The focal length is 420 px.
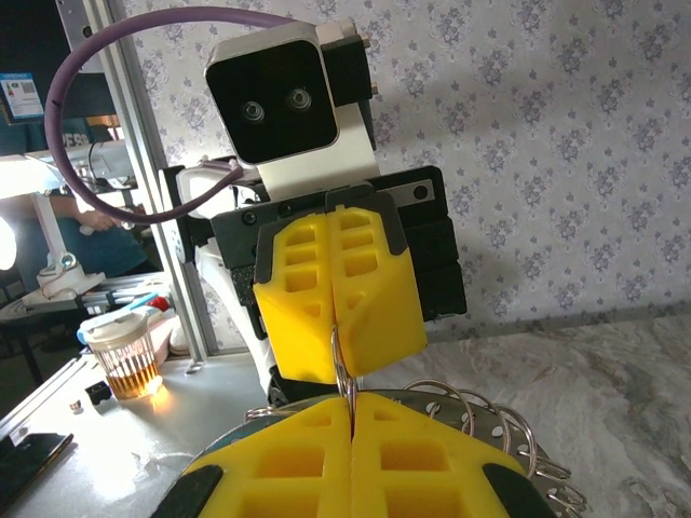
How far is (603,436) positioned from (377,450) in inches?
20.56

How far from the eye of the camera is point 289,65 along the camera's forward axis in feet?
0.490

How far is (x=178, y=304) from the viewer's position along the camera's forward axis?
745mm

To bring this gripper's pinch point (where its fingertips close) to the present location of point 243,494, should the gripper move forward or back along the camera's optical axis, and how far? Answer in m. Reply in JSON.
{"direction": "back", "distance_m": 0.035}

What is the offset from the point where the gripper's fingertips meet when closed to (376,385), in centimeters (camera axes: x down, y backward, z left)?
(15.2, -53.1, -4.2)

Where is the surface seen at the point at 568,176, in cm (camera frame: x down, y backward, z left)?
(-13.3, -67.1, -35.5)

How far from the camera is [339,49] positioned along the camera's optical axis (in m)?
0.151

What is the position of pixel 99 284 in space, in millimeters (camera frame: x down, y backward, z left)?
(73, -1224, 723)

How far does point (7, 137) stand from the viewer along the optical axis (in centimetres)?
68.9

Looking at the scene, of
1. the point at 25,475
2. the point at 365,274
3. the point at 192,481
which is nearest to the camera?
the point at 192,481

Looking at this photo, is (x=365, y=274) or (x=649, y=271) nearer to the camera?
(x=365, y=274)

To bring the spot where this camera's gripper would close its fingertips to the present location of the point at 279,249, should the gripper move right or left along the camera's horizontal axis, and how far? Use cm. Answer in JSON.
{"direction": "left", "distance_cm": 2.4}

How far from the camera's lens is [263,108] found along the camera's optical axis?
15.9cm

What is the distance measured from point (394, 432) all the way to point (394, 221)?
0.275 ft

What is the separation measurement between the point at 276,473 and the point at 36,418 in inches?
31.61

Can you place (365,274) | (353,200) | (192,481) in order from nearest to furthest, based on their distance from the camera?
(192,481) → (365,274) → (353,200)

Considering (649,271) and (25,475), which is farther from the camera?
(649,271)

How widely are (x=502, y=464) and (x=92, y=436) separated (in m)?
0.707

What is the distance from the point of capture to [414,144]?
0.665 m

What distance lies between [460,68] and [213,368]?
0.636 m

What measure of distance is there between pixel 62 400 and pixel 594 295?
0.937m

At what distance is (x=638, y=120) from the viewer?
640 millimetres

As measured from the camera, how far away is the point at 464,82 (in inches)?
24.93

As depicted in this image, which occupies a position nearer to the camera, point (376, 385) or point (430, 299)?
point (430, 299)

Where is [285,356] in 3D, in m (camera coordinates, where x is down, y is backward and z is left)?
(0.029, -0.127, 0.019)

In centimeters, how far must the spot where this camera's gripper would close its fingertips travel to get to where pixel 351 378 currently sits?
1.7

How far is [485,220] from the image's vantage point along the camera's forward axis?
69.9cm
